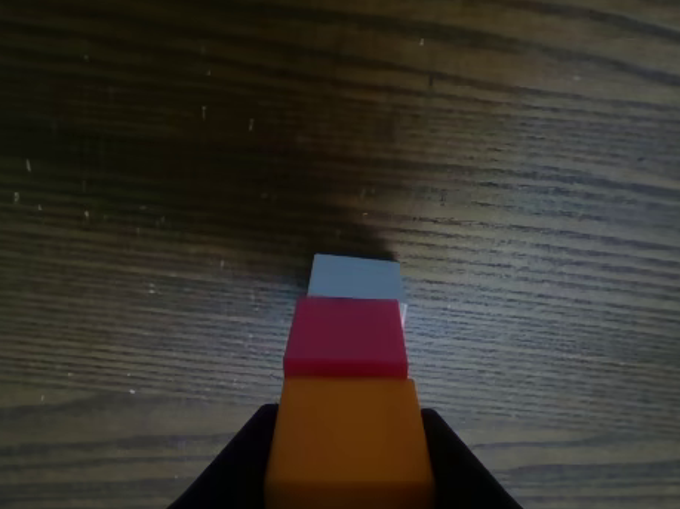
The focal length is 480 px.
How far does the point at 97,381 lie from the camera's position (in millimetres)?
165

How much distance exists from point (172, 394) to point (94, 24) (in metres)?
0.116

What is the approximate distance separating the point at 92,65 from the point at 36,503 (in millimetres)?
170

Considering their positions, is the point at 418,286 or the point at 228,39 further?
the point at 418,286

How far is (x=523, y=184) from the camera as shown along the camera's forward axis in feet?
0.448

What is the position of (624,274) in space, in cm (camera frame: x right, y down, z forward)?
(8.8, 0.6, 14.7)

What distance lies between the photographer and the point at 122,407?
16.9 centimetres

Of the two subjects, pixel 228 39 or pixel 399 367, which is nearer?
pixel 399 367

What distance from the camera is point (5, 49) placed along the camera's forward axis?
0.125 meters

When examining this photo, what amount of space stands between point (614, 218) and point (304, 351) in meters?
0.102

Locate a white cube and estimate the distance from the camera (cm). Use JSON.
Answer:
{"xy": [356, 275], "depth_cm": 13.5}

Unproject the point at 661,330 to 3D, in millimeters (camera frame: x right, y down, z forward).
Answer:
(104, 25, 154)

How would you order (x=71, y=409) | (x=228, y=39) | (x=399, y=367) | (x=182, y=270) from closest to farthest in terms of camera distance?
(x=399, y=367) → (x=228, y=39) → (x=182, y=270) → (x=71, y=409)

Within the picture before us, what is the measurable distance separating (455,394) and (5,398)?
0.519ft

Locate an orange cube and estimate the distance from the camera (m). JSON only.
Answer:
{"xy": [350, 434], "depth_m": 0.078}

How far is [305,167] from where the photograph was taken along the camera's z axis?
0.136 meters

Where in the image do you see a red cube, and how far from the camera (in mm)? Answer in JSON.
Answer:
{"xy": [348, 339], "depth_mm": 102}

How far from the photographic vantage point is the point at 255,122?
0.131 m

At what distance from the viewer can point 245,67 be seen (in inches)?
4.96

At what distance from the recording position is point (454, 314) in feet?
0.501
